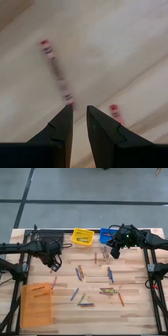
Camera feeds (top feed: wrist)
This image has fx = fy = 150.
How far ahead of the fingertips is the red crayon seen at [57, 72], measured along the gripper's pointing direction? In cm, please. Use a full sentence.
Ignoring sideways offset, the red crayon seen at [57, 72] is ahead of the fingertips along the approach axis by 8.0 centimeters.
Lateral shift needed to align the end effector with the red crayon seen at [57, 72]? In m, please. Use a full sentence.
The left-right offset of the red crayon seen at [57, 72] with respect to the end effector is 0.022 meters to the left.
